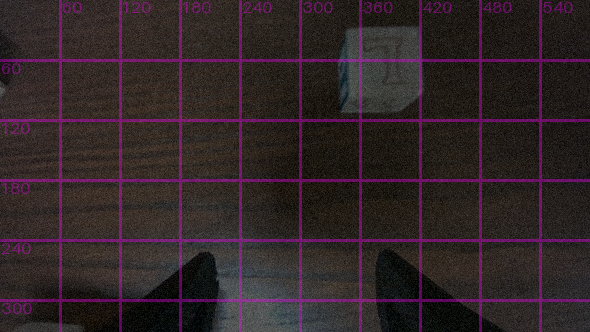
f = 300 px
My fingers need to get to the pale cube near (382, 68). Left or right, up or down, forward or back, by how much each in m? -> right: 0.037 m / up: 0.056 m / forward: 0.055 m
